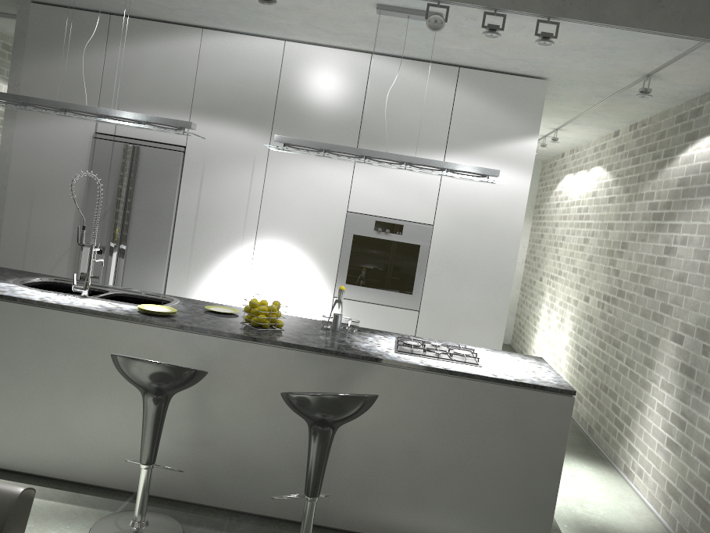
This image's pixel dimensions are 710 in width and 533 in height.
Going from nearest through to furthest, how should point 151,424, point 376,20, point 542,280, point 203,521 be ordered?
point 151,424 < point 203,521 < point 376,20 < point 542,280

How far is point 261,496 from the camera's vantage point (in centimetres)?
379

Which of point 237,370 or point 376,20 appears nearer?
point 237,370

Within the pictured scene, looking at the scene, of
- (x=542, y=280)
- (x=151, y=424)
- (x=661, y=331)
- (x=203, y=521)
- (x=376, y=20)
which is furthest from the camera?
(x=542, y=280)

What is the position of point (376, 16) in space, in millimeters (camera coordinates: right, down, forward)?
(142, -1623, 4466)

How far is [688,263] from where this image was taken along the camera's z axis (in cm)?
487

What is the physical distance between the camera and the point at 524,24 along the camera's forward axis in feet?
13.6

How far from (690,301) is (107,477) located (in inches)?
153

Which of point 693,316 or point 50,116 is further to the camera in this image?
point 50,116

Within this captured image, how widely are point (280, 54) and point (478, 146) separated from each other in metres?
1.73

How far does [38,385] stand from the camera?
12.6ft

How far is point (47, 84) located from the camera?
5657 millimetres

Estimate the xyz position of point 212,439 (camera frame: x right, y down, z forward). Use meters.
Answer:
(-0.77, 0.94, 3.79)

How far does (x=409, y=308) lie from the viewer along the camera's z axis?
5.57 metres

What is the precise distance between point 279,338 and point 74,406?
1.18 m

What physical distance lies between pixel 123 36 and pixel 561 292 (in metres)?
5.65

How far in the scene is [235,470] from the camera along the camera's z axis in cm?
380

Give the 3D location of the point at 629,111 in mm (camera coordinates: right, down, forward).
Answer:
(2458, -1386, 6127)

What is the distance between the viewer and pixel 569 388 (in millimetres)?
3670

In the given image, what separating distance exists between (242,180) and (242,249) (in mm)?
555

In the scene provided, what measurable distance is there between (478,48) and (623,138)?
8.92ft

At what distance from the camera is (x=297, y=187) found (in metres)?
5.57

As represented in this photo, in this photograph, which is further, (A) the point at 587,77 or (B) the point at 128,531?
(A) the point at 587,77
